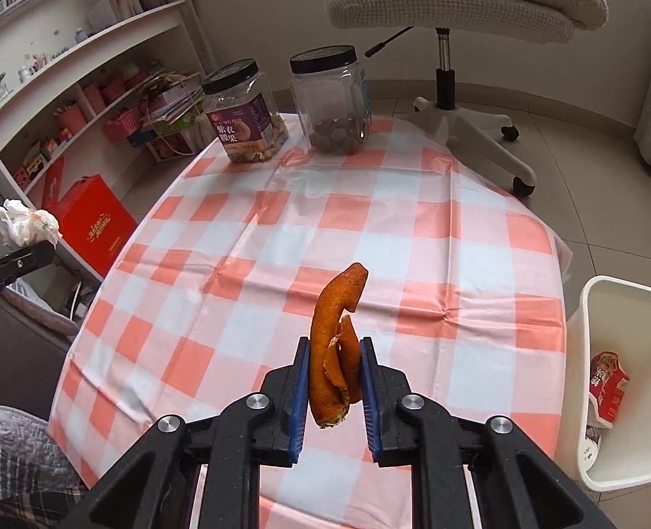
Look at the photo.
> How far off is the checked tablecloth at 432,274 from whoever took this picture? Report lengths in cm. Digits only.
26.9
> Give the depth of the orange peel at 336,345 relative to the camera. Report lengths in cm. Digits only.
10.5
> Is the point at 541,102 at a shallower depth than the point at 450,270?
nope
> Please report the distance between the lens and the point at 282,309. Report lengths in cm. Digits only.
28.7
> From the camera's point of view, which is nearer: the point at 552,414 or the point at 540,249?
point at 552,414
